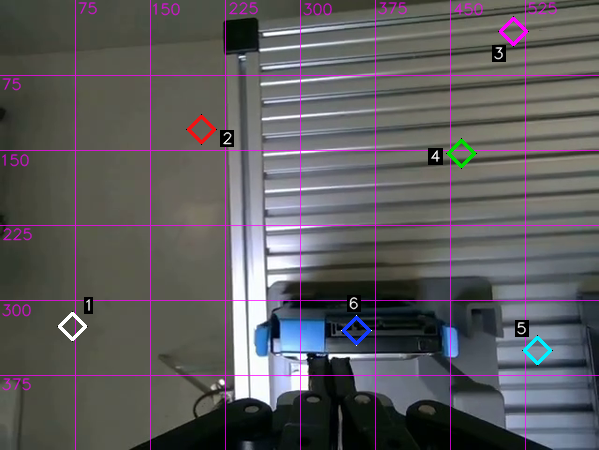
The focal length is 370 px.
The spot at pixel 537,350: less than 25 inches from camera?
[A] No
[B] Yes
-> B
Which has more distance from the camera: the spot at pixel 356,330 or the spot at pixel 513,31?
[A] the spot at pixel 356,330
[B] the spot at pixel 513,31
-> B
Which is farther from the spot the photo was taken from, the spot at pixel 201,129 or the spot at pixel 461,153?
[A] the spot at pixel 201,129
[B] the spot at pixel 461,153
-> A
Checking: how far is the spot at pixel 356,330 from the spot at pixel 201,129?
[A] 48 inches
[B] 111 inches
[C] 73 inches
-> A
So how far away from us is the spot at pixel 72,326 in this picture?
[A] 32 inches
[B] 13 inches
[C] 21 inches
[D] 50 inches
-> D
